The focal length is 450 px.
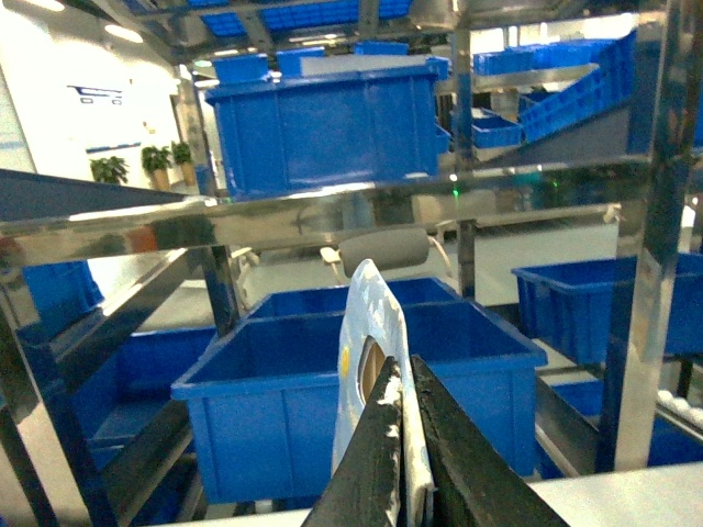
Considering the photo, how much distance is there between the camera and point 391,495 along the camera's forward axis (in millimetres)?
63

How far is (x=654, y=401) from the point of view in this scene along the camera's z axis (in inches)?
19.29

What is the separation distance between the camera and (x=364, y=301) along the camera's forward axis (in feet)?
0.503

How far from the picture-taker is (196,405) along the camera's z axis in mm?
557

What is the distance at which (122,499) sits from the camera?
24.55 inches

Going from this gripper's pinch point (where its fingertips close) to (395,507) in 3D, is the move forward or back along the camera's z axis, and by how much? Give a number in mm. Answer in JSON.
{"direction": "back", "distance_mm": 38}

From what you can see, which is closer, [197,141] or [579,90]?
[579,90]

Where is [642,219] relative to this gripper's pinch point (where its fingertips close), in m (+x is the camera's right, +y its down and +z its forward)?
(0.252, -0.074, 0.316)

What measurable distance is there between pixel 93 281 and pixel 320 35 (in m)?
0.678

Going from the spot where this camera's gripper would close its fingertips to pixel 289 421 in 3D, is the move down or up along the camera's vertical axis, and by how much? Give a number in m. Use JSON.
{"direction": "down", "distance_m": 0.165}

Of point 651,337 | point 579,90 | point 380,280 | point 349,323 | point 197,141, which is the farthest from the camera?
point 197,141

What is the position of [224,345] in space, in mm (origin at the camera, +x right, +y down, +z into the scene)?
(-236, 121, 739)

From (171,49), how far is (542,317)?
102.8 cm

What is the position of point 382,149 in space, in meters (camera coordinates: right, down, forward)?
(0.026, -0.188, 0.670)

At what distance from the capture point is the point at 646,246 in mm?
424

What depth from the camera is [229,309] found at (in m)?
1.184

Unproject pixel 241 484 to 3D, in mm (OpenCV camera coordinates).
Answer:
(-164, 279, 578)

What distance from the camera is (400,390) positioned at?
0.086 metres

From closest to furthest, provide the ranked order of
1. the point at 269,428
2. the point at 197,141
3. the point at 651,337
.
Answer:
the point at 651,337, the point at 269,428, the point at 197,141

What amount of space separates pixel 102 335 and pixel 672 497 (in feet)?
2.560

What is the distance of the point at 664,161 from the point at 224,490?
62.4 centimetres

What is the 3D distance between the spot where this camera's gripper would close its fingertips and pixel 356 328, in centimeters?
6.3

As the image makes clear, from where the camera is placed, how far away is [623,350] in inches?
18.55

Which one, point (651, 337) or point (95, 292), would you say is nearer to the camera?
point (651, 337)

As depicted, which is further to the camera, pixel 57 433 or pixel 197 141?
pixel 197 141

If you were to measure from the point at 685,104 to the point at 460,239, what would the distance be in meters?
0.765

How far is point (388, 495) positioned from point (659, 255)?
464mm
